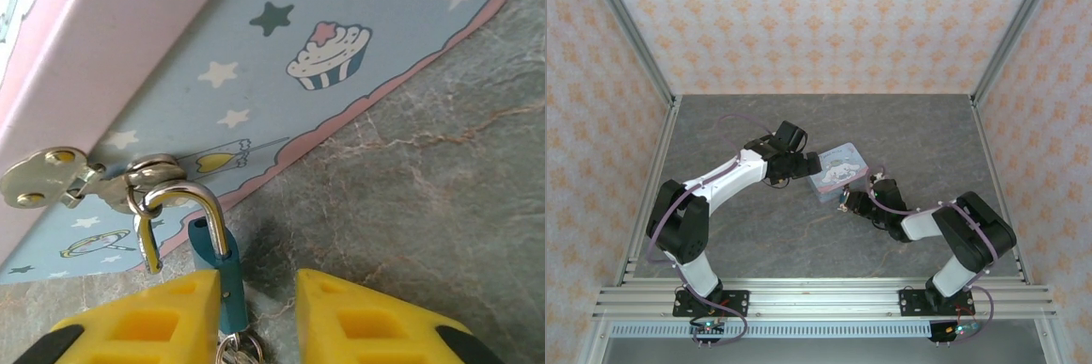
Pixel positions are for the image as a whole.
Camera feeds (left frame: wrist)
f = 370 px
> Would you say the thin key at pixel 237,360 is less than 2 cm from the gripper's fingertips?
No.
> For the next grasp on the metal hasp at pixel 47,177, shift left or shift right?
Left.
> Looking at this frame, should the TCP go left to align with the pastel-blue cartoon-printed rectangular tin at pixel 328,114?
No.
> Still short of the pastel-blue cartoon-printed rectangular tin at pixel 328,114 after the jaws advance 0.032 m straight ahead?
No.
